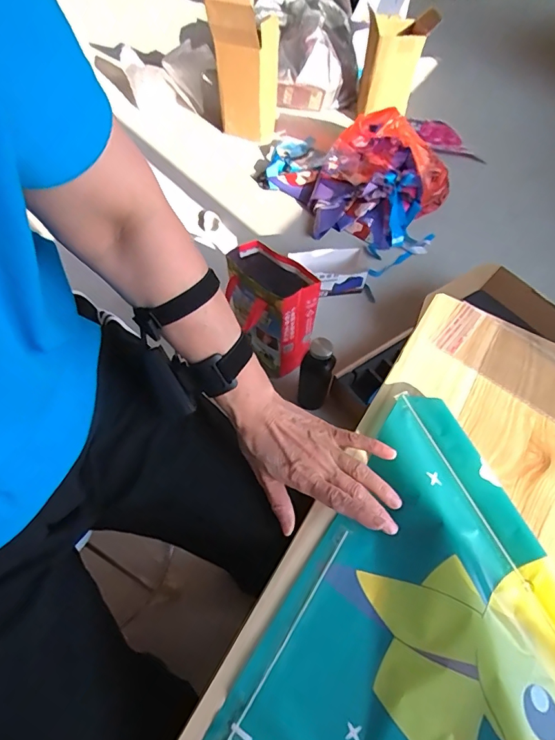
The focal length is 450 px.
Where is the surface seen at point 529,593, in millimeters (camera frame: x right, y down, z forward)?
(220, 195, 395)

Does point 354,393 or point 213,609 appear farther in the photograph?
point 354,393

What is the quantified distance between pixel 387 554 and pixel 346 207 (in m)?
1.214

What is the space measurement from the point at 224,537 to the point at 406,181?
1.256 m

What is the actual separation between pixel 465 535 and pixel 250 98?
1.557 metres

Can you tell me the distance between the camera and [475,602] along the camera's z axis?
1.236 ft

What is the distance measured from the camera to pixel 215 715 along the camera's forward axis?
34.6cm

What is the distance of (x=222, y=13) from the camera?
1.369 meters

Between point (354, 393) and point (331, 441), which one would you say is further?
point (354, 393)

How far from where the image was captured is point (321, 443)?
1.395 ft

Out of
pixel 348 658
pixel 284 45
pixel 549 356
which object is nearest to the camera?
pixel 348 658

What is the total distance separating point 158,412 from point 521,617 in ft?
1.197

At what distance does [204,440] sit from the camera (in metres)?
0.440

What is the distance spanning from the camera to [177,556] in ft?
2.836

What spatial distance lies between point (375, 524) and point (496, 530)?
0.132 meters

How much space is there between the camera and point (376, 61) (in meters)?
1.641

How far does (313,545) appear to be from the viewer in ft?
1.377

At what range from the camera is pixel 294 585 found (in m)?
0.404

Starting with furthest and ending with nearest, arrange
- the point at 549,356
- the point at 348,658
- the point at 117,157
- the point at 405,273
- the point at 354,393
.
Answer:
1. the point at 405,273
2. the point at 354,393
3. the point at 549,356
4. the point at 348,658
5. the point at 117,157

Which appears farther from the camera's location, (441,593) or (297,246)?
(297,246)

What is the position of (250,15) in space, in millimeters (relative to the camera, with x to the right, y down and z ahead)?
(-79, -1046, 1334)

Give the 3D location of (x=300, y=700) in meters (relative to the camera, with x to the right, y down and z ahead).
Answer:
(0.018, 0.260, 0.356)

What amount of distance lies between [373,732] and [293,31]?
81.92 inches
